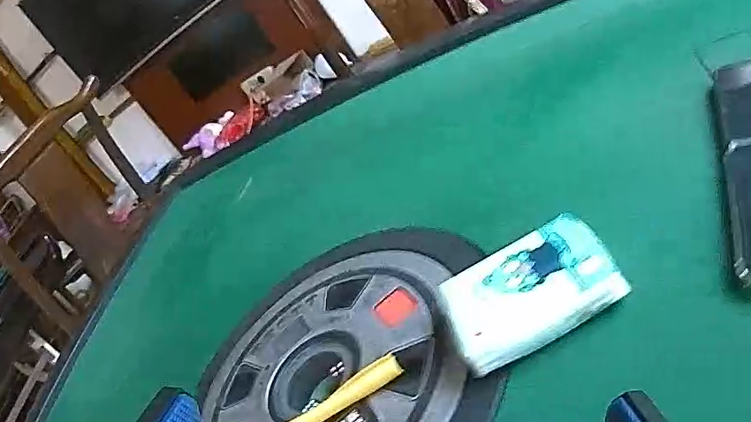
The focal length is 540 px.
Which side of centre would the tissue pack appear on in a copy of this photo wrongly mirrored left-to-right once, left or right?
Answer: left
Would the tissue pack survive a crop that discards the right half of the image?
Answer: no
